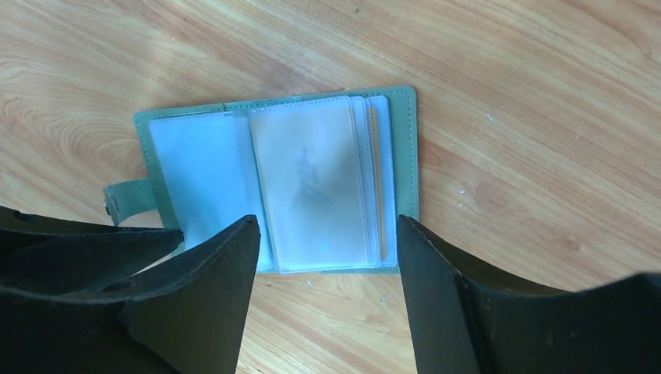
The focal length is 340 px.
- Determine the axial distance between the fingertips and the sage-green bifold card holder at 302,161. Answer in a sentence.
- Measured along the approach axis, the fingertips are short of the sage-green bifold card holder at 302,161 by 1.7 in.
